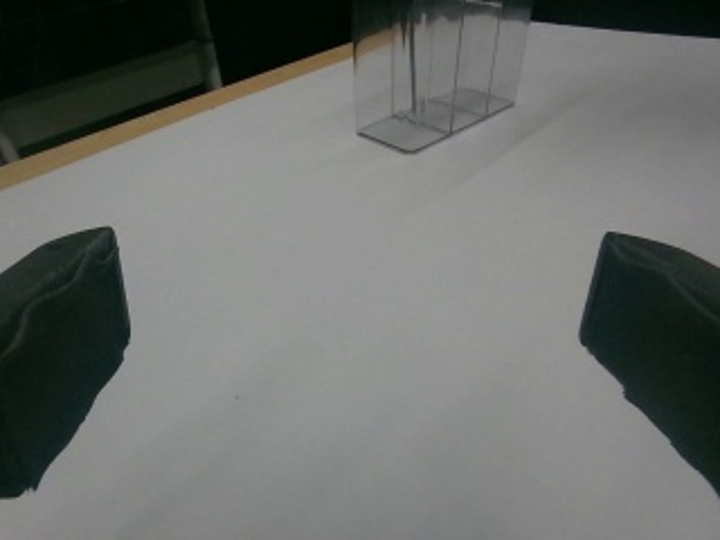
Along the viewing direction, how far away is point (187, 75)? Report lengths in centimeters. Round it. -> 177 centimeters
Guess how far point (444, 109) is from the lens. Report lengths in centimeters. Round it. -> 35 centimeters
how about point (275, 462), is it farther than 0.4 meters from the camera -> Nope
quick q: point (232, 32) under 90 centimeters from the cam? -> Nope
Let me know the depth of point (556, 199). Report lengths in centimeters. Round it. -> 30 centimeters
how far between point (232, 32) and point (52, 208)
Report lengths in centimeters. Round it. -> 171 centimeters
